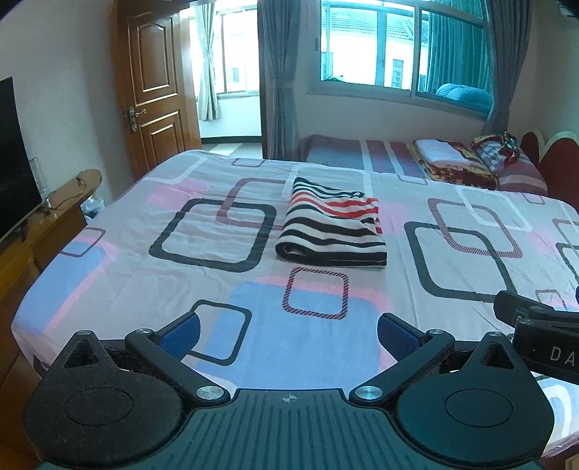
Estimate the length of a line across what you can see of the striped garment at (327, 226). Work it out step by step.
True span ≈ 20.3 cm
Edges: (285, 216), (383, 239)
Span in the image = √((383 − 285)² + (239 − 216)²) = 101 px
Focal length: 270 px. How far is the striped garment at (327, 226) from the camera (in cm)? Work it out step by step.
Distance from the camera = focal length × true span ÷ span in the image = 270 × 20.3 ÷ 101 = 54.3 cm
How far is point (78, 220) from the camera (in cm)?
101.8
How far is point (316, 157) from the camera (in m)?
1.722
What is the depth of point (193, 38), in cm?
273.3
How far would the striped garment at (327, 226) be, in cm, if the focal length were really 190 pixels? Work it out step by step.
Distance from the camera = focal length × true span ÷ span in the image = 190 × 20.3 ÷ 101 = 38.2 cm
